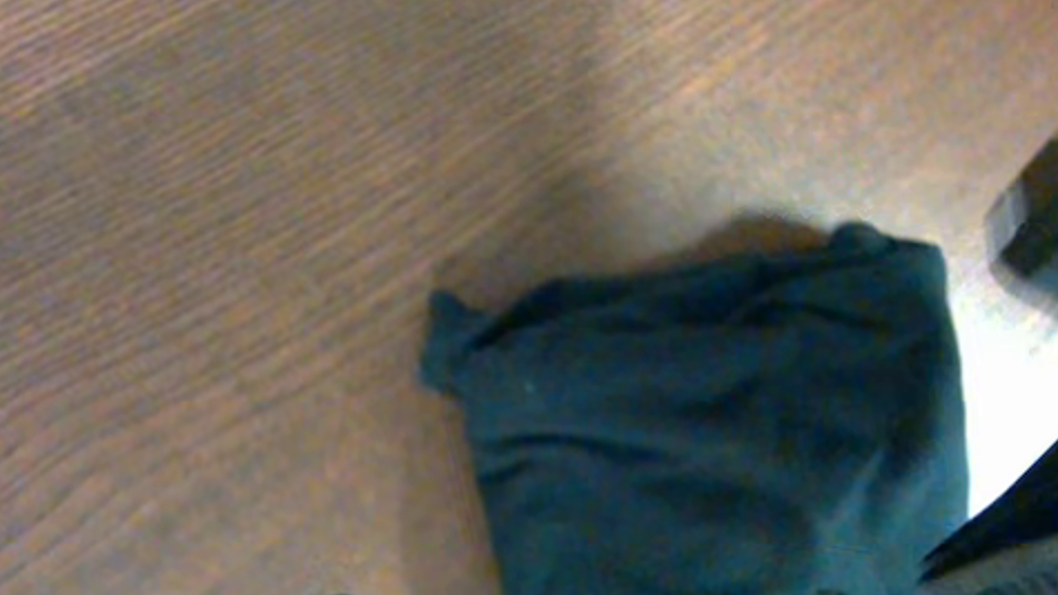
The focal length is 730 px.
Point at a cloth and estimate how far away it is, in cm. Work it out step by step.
Location: (713, 406)
Edge pixels: (490, 532), (962, 454)
Apparent size = √((962 − 490)² + (532 − 454)²) = 478 px
Real size ≈ 15.6 cm
Depth = focal length × real size / apparent size = 730 × 15.6 / 478 = 23.8 cm
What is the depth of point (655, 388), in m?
0.220
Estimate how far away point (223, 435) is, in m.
0.208
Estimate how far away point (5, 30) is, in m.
0.189
